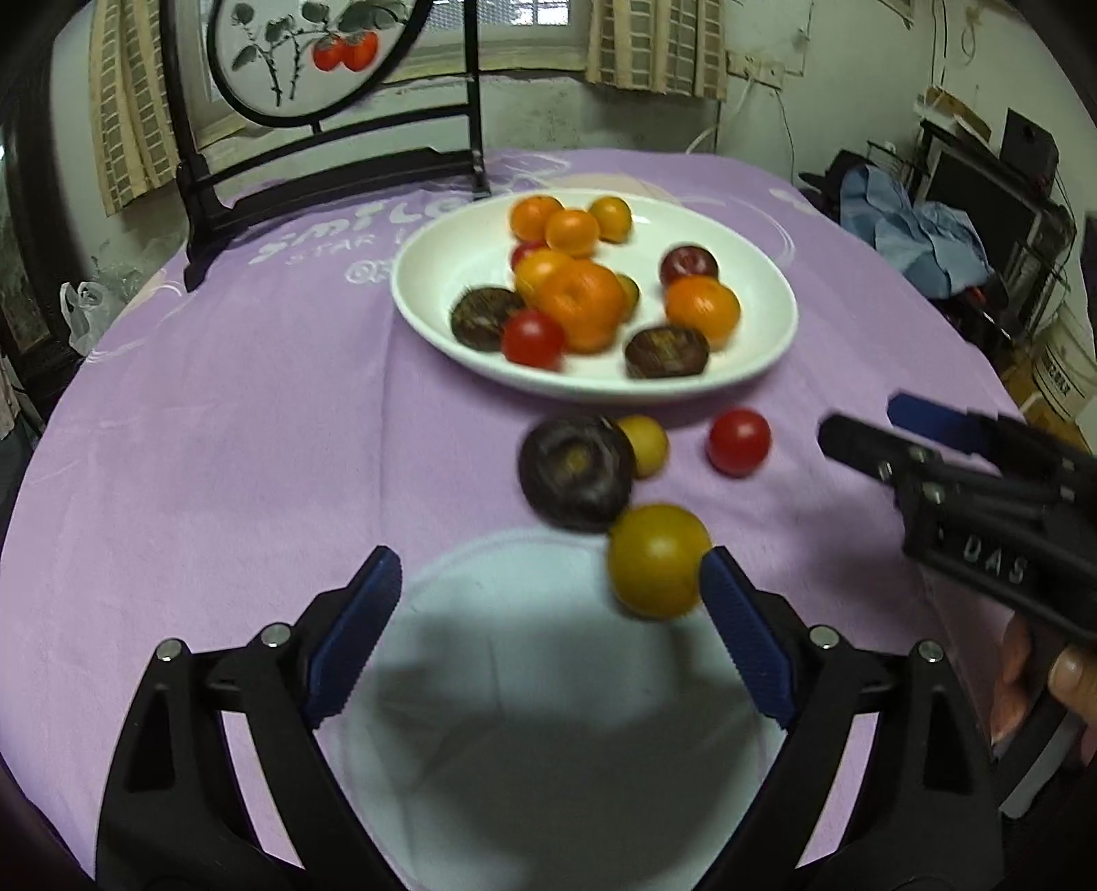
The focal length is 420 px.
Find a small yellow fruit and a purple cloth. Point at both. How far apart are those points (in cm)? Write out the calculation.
Small yellow fruit: pixel (649, 441), depth ~ 16.7 cm
Purple cloth: pixel (257, 428), depth ~ 18.9 cm
Gap in the image plane ~ 19.8 cm
Depth gap = 18.9 - 16.7 = 2.2 cm
Straight-line distance = sqrt(gap in the image plane**2 + depth gap**2) = sqrt(19.8**2 + 2.2**2) = 19.9 cm
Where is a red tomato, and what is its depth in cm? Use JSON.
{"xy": [740, 437], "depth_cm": 16.5}
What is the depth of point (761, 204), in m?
0.378
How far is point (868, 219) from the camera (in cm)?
71.0
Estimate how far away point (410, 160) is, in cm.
36.4
